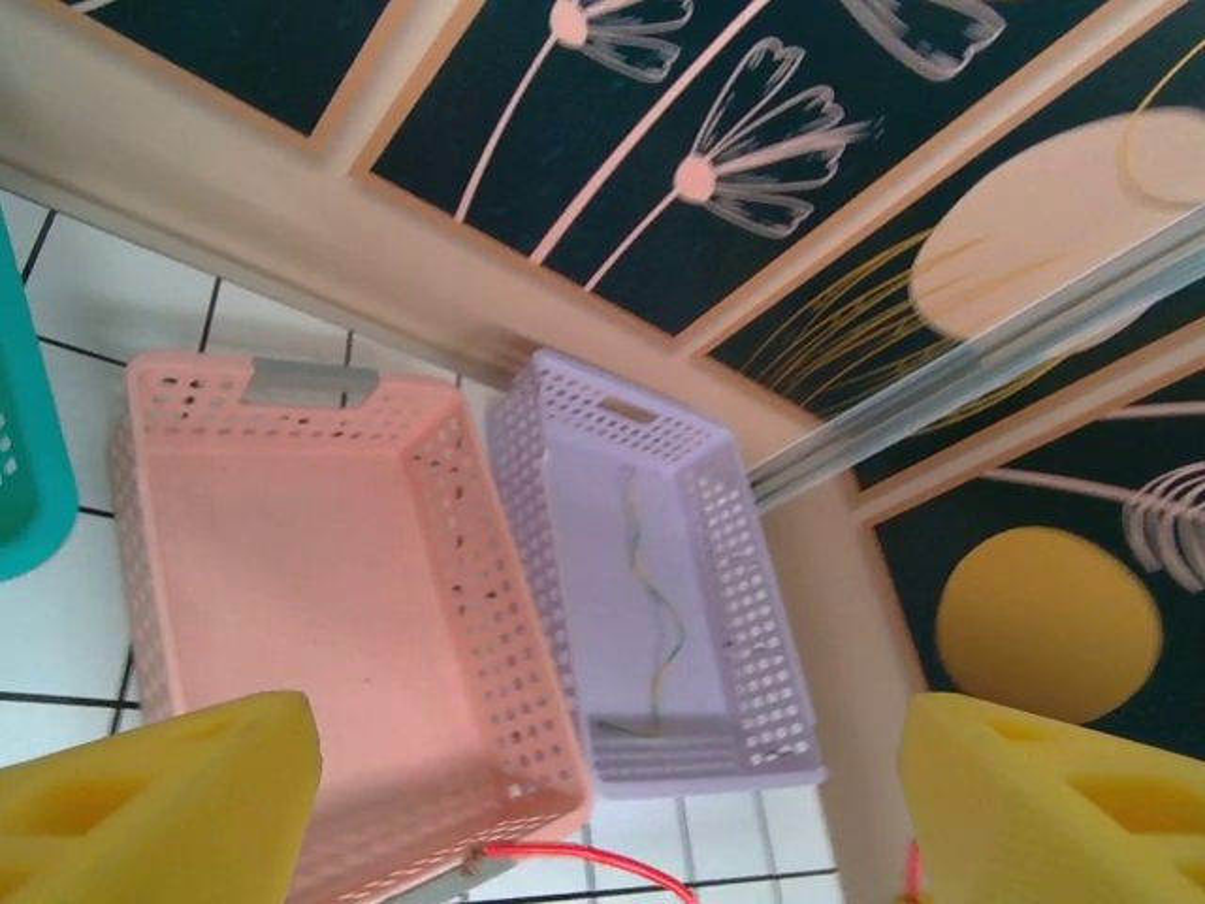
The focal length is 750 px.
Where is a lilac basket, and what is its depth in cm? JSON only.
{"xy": [725, 565], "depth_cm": 71.6}
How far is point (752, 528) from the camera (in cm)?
70.3
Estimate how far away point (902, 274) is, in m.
0.659
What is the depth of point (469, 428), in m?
0.508
